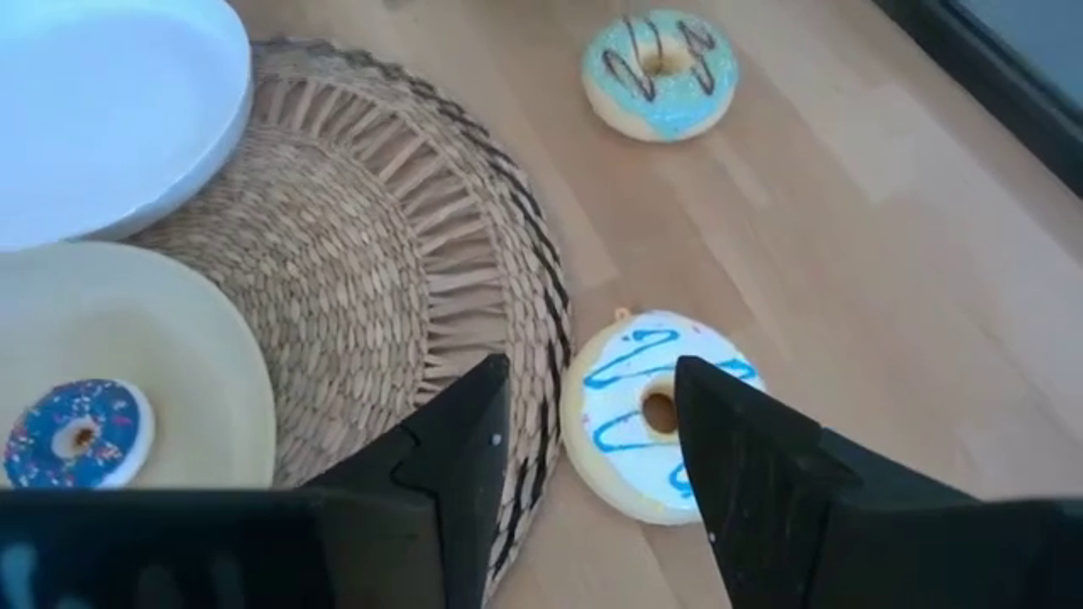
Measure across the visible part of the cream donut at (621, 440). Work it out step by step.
Actual span ≈ 8.0 cm
Opposite edges: (607, 501), (693, 321)
Span in the image = sqrt((693 - 607)^2 + (501 - 321)^2) = 199 px
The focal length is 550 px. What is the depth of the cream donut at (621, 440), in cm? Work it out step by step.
Depth = focal length * actual span / span in the image = 550 * 8.0 / 199 = 22.1 cm
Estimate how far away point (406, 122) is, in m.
0.30
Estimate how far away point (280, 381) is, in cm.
24.1
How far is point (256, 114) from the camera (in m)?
0.31
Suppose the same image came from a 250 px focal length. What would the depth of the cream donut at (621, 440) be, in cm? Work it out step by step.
Depth = focal length * actual span / span in the image = 250 * 8.0 / 199 = 10.1 cm
